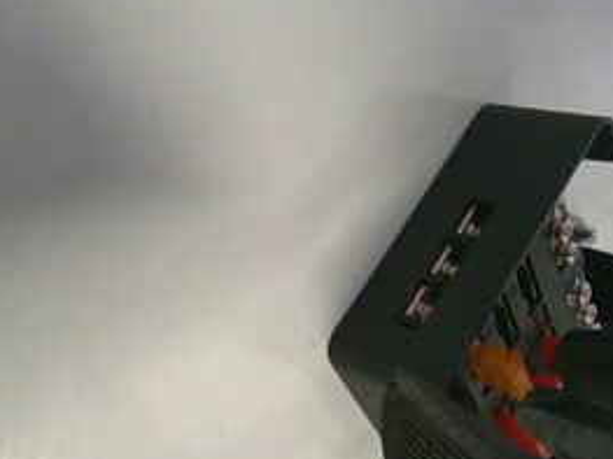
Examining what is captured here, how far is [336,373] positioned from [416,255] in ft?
0.115

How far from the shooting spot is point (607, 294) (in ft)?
0.923

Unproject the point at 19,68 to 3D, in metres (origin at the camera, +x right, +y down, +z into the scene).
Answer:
(-0.045, -0.025, 0.140)

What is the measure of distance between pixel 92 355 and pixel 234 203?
4.3cm

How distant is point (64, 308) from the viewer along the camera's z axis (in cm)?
15.7

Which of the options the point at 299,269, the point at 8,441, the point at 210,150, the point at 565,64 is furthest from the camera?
the point at 565,64

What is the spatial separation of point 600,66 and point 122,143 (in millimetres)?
193

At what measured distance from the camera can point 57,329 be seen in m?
0.157

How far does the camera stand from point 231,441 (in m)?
0.201

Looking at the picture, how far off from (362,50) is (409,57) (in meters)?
0.018

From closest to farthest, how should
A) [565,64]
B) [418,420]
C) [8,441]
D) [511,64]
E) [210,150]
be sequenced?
[418,420] < [8,441] < [210,150] < [511,64] < [565,64]

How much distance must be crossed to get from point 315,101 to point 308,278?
40 millimetres

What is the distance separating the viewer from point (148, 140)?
164mm

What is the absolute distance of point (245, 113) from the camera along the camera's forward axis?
0.599ft

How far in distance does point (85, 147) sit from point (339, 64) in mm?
69

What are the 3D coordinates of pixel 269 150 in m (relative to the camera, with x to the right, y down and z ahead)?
(-0.008, -0.016, 0.190)

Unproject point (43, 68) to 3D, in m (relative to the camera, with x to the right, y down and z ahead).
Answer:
(-0.042, -0.026, 0.143)

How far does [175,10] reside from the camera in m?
0.163

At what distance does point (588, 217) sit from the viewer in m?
0.324

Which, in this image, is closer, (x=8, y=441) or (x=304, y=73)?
(x=8, y=441)

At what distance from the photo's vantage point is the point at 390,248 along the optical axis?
233 millimetres

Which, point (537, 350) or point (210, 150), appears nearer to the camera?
point (210, 150)

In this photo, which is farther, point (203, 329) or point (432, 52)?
point (432, 52)
